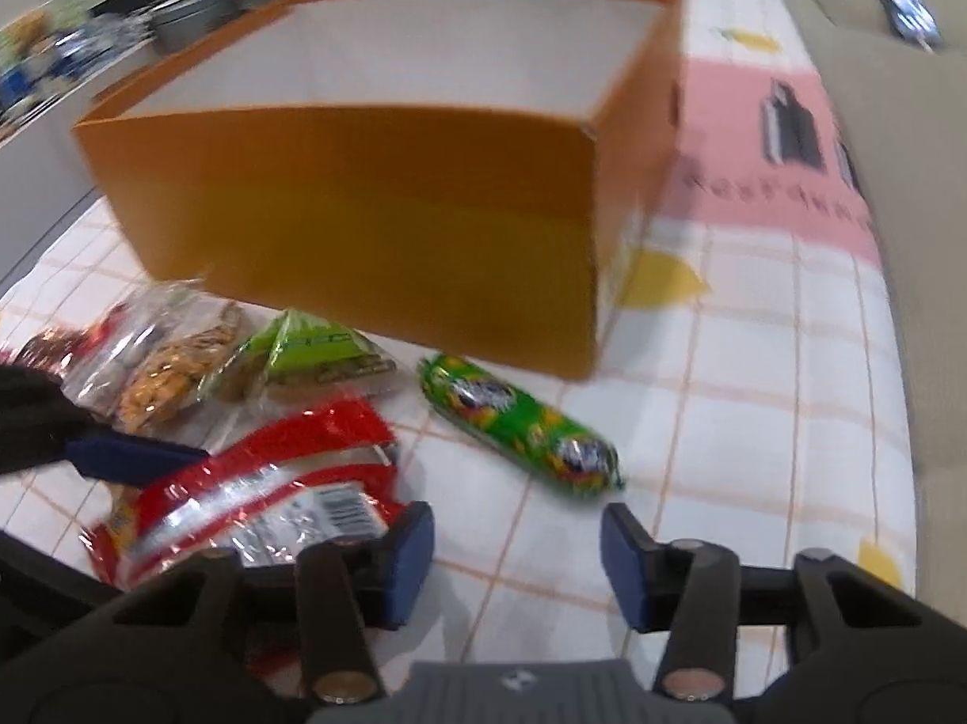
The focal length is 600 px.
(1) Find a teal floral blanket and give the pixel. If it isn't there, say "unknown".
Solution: unknown
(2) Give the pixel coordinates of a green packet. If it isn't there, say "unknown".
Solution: [316, 356]
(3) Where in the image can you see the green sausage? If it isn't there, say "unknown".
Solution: [522, 426]
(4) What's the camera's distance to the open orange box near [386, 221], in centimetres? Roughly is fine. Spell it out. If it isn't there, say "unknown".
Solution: twenty-one centimetres
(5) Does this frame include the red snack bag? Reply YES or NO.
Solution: YES
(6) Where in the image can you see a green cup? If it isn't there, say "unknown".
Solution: unknown
